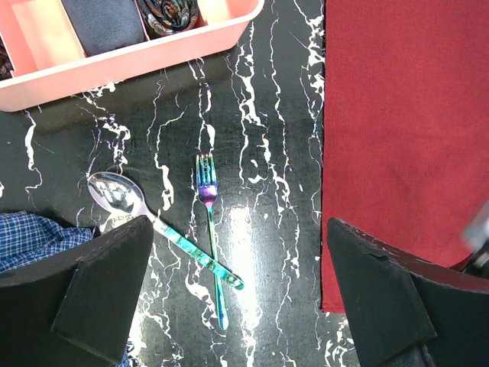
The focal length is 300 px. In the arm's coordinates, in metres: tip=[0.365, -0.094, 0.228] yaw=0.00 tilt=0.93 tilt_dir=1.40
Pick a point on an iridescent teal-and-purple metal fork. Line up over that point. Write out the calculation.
Iridescent teal-and-purple metal fork: at (206, 188)
Spot straight below the gripper: (202, 210)
Error right in the image ≈ 0.003 m
Error up in the image ≈ 0.026 m
Image right, in the arm's axes = (cos(yaw), sin(yaw)) = (cos(0.00), sin(0.00)) = (1.000, 0.000)
Image up, in the arm's axes = (-sin(yaw), cos(yaw)) = (0.000, 1.000)
Move = error right * image right + error up * image up = 0.003 * (1.000, 0.000) + 0.026 * (0.000, 1.000) = (0.003, 0.026) m
Target = tip + move = (0.365, -0.094) + (0.003, 0.026) = (0.368, -0.068) m
Length of the move = sqrt(0.003^2 + 0.026^2) = 0.026 m
Already lined up (within 0.02 m)? 0.026 >= 0.02, so no
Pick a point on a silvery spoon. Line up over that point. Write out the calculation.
Silvery spoon: at (115, 193)
Spot straight below the gripper: (202, 210)
Error right in the image ≈ -0.095 m
Error up in the image ≈ 0.018 m
Image right, in the arm's axes = (cos(yaw), sin(yaw)) = (cos(0.00), sin(0.00)) = (1.000, 0.000)
Image up, in the arm's axes = (-sin(yaw), cos(yaw)) = (0.000, 1.000)
Move = error right * image right + error up * image up = -0.095 * (1.000, 0.000) + 0.018 * (0.000, 1.000) = (-0.095, 0.018) m
Target = tip + move = (0.365, -0.094) + (-0.095, 0.018) = (0.270, -0.076) m
Length of the move = sqrt((-0.095)^2 + 0.018^2) = 0.097 m
Already lined up (within 0.02 m)? 0.097 >= 0.02, so no
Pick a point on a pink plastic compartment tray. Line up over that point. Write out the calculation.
Pink plastic compartment tray: at (131, 57)
Spot straight below the gripper: (202, 210)
Error right in the image ≈ -0.077 m
Error up in the image ≈ 0.147 m
Image right, in the arm's axes = (cos(yaw), sin(yaw)) = (cos(0.00), sin(0.00)) = (1.000, 0.000)
Image up, in the arm's axes = (-sin(yaw), cos(yaw)) = (0.000, 1.000)
Move = error right * image right + error up * image up = -0.077 * (1.000, 0.000) + 0.147 * (0.000, 1.000) = (-0.077, 0.147) m
Target = tip + move = (0.365, -0.094) + (-0.077, 0.147) = (0.288, 0.053) m
Length of the move = sqrt((-0.077)^2 + 0.147^2) = 0.166 m
Already lined up (within 0.02 m)? 0.166 >= 0.02, so no
